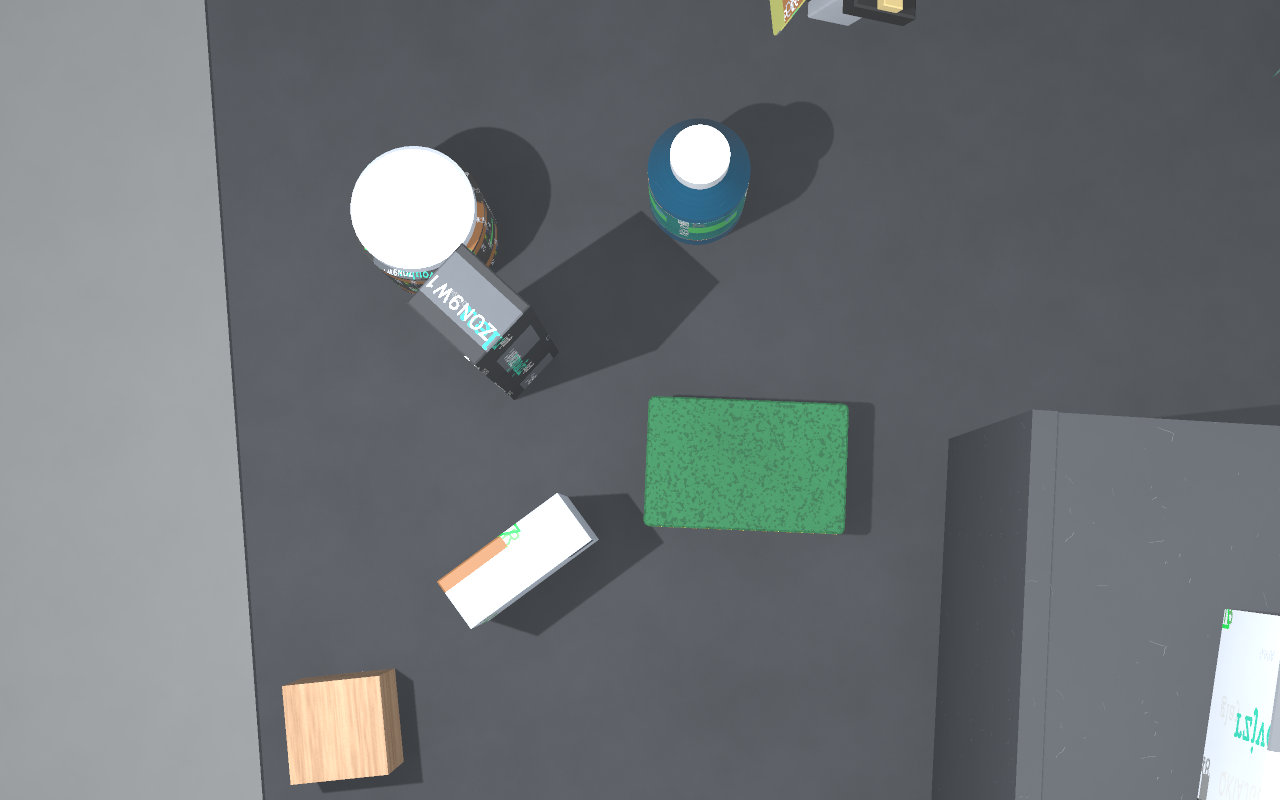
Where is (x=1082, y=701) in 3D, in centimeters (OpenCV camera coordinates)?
(18.5, 12.6, 71.8)

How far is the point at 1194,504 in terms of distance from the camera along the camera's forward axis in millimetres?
724

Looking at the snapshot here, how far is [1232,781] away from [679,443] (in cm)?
34.8

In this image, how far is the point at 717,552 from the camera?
37.21 inches

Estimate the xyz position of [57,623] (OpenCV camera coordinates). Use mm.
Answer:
(-527, 202, 1552)

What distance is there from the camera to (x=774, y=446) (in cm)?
91.9

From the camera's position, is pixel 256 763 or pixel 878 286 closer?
pixel 878 286

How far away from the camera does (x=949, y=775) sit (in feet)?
2.884

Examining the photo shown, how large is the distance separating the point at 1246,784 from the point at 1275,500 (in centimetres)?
12.8

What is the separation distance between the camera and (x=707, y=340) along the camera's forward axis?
95.5cm

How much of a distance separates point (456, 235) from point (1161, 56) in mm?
413

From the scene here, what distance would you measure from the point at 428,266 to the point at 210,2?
0.240 m

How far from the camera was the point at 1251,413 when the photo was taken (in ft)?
3.103

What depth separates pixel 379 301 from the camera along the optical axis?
3.149 feet

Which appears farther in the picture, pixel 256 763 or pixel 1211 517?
pixel 256 763

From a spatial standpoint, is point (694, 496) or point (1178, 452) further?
point (694, 496)

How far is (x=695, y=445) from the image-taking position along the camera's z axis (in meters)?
0.919
